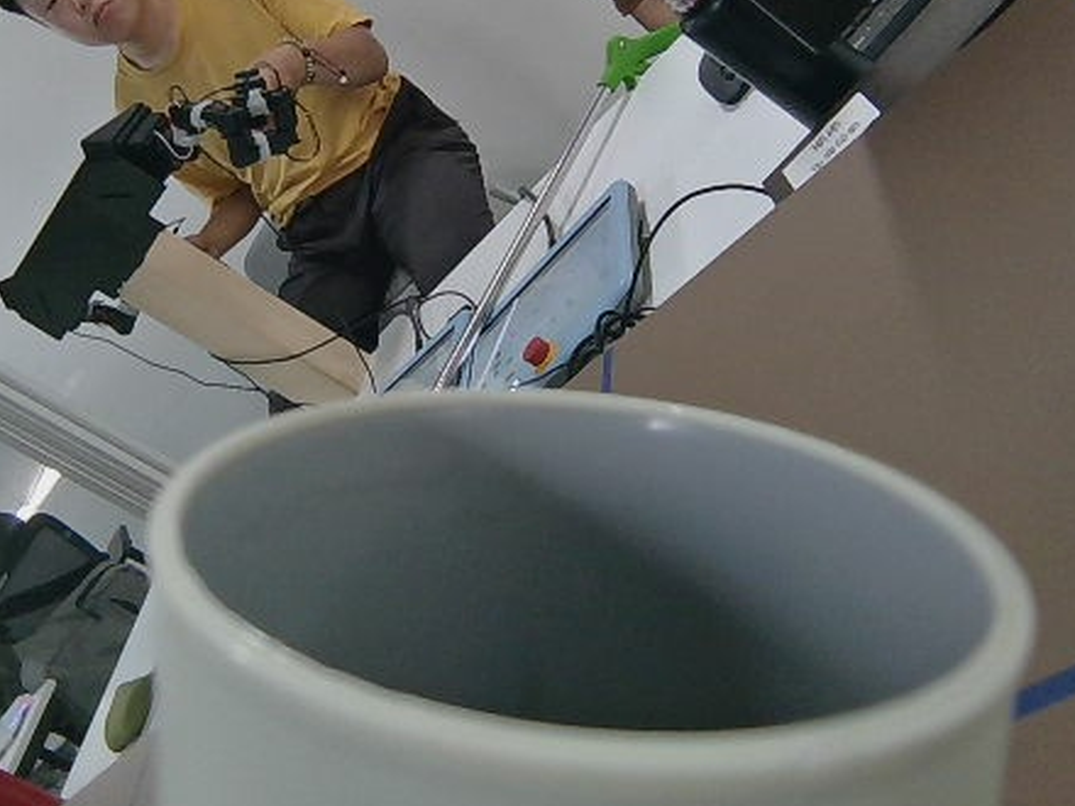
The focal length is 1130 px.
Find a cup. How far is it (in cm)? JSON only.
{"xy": [538, 616], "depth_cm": 15.0}
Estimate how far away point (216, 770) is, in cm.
9.1
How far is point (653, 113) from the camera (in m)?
1.371
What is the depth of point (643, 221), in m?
1.215
